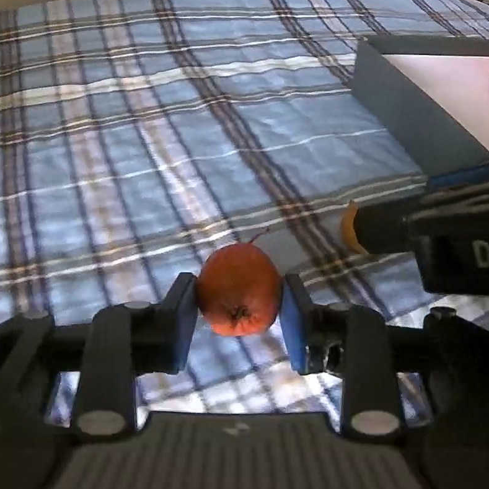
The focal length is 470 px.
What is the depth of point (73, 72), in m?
0.299
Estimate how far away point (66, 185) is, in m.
0.220
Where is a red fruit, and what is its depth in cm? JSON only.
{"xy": [239, 298], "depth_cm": 14.0}
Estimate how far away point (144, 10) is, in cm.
35.1
